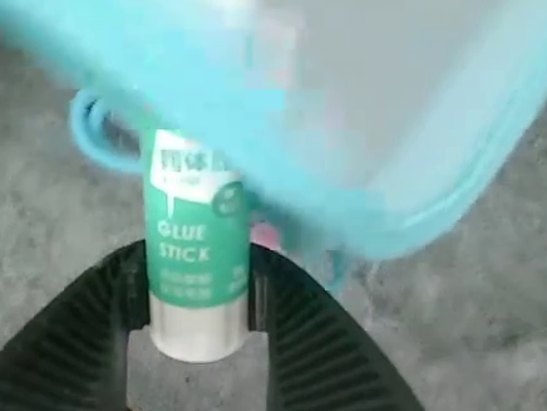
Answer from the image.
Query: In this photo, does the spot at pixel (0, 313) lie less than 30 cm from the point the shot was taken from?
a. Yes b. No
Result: a
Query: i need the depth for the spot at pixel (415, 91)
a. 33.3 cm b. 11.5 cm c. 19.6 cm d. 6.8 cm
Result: c
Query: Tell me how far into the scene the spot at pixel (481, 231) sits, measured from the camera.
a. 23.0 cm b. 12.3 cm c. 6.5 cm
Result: a
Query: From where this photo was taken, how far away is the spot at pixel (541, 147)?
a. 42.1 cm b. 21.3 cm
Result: b
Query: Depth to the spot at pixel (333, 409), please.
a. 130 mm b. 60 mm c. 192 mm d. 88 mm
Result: d
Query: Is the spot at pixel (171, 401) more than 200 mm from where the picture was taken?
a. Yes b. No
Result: a
